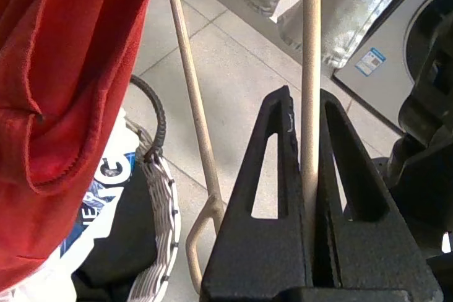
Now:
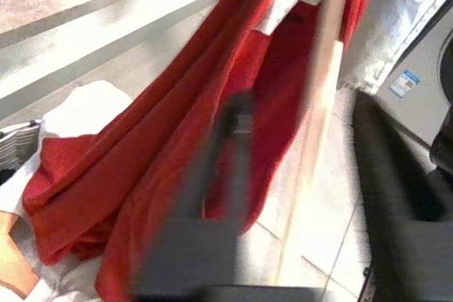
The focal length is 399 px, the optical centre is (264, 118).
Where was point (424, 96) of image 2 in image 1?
[389, 75]
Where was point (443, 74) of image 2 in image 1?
[408, 53]
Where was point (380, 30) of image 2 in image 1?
out of view
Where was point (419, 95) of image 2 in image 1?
[385, 73]
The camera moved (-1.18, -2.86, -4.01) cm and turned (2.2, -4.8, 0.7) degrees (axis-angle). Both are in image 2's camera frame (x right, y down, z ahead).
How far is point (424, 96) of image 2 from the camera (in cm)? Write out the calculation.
Match in image 1: (389, 75)
Lens distortion: small
Without the rotation = (389, 75) rotated by (-2.2, 4.8, -0.7) degrees = (426, 88)
Disparity in y = 88 - 96 = -8 px, too small to triangulate
Depth by eye: about 153.2 cm
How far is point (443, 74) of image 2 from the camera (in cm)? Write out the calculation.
Match in image 1: (408, 53)
Lens distortion: small
Without the rotation = (408, 53) rotated by (-2.2, 4.8, -0.7) degrees = (445, 65)
Disparity in y = 65 - 74 = -9 px, too small to triangulate
Depth by eye: about 145.8 cm
